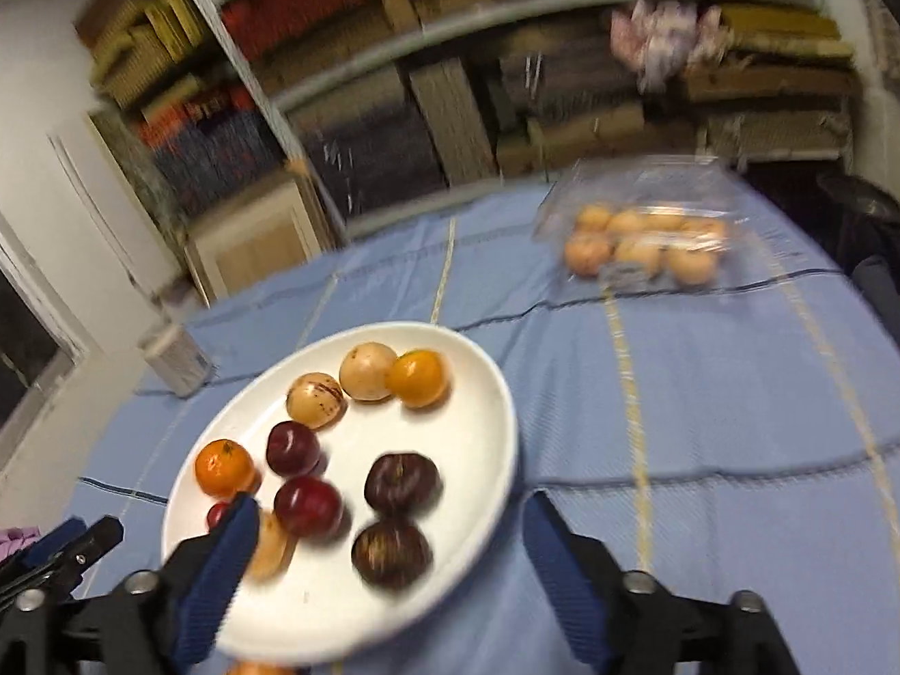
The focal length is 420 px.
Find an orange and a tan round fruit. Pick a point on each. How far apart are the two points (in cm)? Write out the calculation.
Orange: pixel (223, 463), depth ≈ 28.7 cm
Tan round fruit: pixel (363, 370), depth ≈ 30.0 cm
Difference in the image plane ≈ 12.3 cm
Depth difference = 30.0 − 28.7 = 1.3 cm
Straight-line distance = √(difference in the image plane² + depth difference²) = √(12.3² + 1.3²) = 12.4 cm
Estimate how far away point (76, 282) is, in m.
1.138
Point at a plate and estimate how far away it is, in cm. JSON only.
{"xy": [318, 611], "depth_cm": 20.8}
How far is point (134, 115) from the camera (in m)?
1.216
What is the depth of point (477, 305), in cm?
36.1
